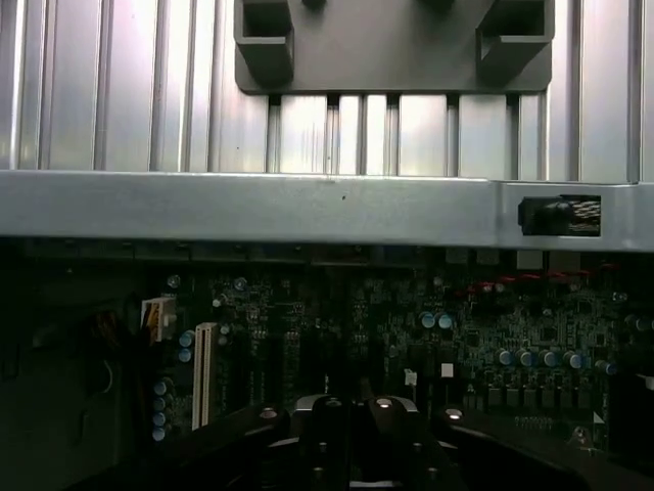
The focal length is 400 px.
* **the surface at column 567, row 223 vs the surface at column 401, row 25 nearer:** The surface at column 567, row 223
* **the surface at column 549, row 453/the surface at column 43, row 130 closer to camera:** The surface at column 549, row 453
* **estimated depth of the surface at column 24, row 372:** 15.3cm
